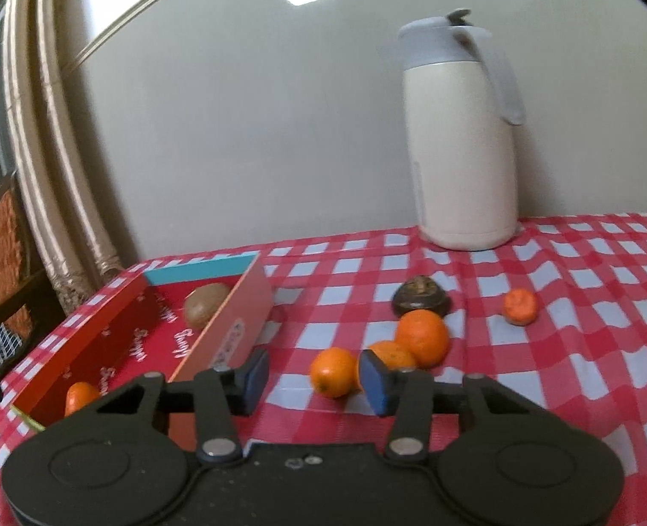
**Question:** Could you figure out which of the checked tabletop at (x=578, y=354) and pixel (x=87, y=60) is farther away?
**Answer:** pixel (x=87, y=60)

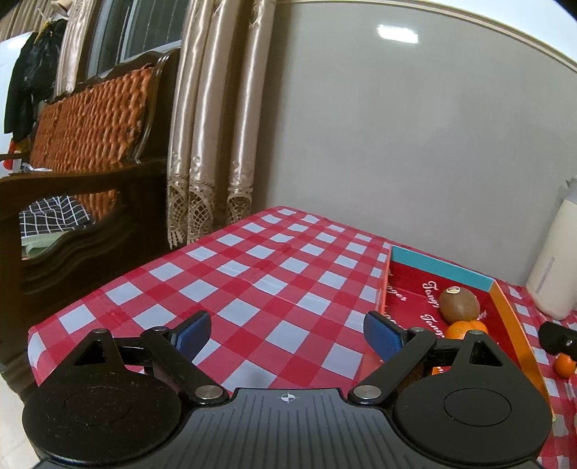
**Question:** Could you figure out which of pixel (x=474, y=130) and the red-and-white checked tablecloth at (x=252, y=274) is farther away?
**Answer:** pixel (x=474, y=130)

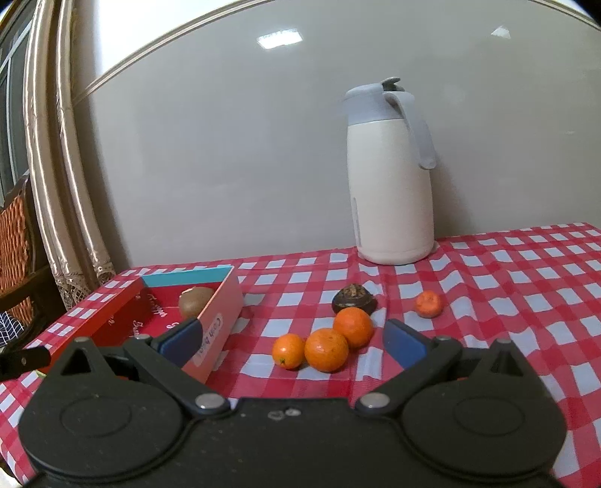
**Question:** Could you figure out which of the small tangerine at (x=428, y=303) and pixel (x=346, y=228) is farther away?
**Answer:** pixel (x=346, y=228)

